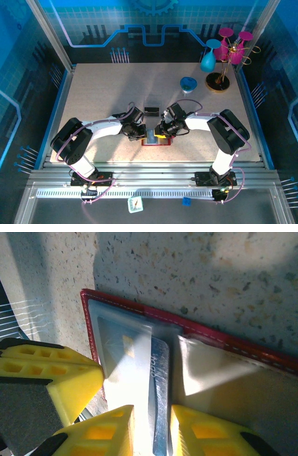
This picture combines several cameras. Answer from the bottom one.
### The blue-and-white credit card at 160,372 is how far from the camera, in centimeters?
8.3 centimeters.

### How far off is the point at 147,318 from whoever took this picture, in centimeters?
8.1 centimeters.

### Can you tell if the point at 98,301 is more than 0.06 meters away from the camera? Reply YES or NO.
YES.

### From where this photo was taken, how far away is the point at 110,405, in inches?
5.8 inches.

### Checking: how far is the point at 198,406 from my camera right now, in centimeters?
7.9 centimeters.

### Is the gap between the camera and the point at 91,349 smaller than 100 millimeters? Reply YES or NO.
NO.

